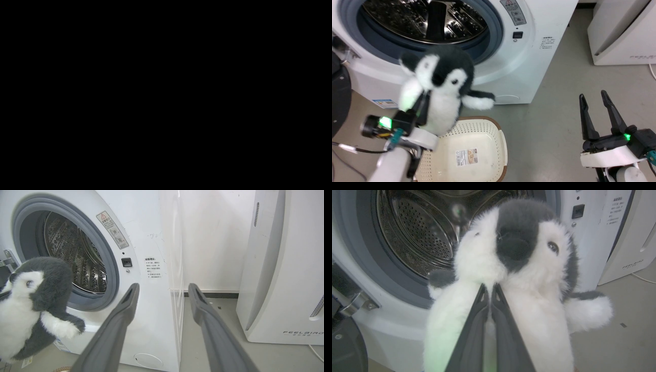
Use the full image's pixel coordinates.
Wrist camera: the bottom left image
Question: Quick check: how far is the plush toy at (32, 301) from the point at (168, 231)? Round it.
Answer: Around 0.28 m

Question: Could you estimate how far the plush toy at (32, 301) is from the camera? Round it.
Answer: Around 0.21 m

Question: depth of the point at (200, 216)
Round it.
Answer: Around 0.64 m

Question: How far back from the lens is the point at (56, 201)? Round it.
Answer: Around 0.26 m

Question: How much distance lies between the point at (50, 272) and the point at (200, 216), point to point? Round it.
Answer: Around 0.66 m

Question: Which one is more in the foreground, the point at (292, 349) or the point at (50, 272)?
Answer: The point at (50, 272)

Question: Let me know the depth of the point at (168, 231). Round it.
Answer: Around 0.25 m

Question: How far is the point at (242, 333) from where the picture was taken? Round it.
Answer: Around 0.61 m

